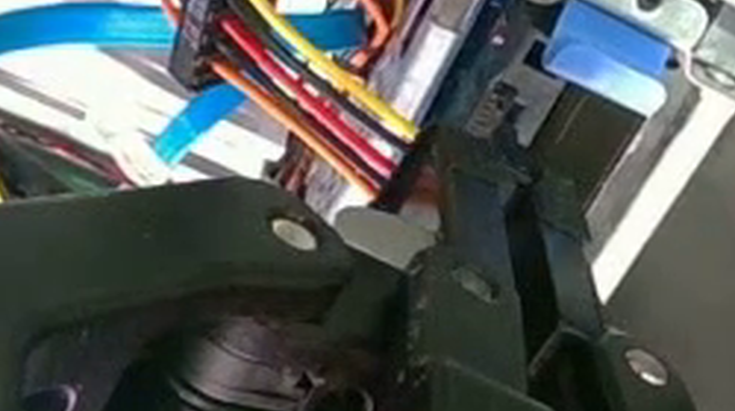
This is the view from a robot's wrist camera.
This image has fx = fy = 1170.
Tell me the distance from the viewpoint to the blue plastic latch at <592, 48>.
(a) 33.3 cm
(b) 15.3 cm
b
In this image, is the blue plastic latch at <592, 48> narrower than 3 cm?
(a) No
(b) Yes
b
